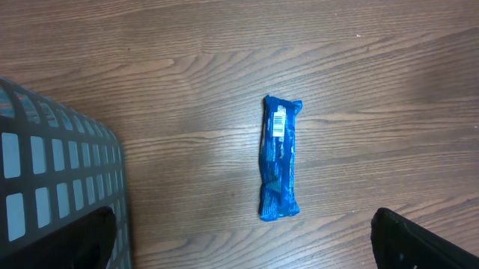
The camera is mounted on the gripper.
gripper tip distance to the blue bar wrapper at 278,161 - 27.7 cm
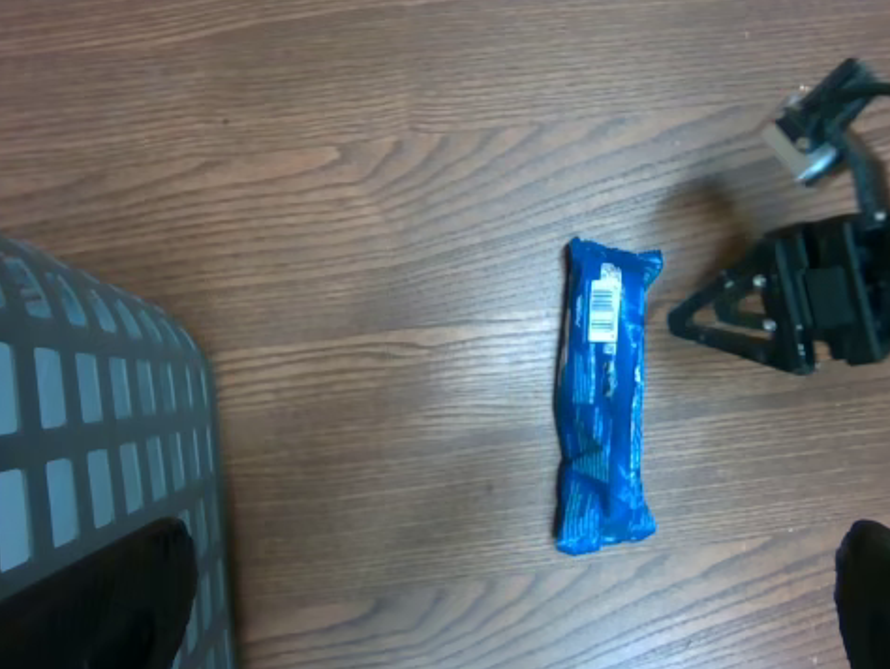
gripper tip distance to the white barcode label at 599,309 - 28.4 cm
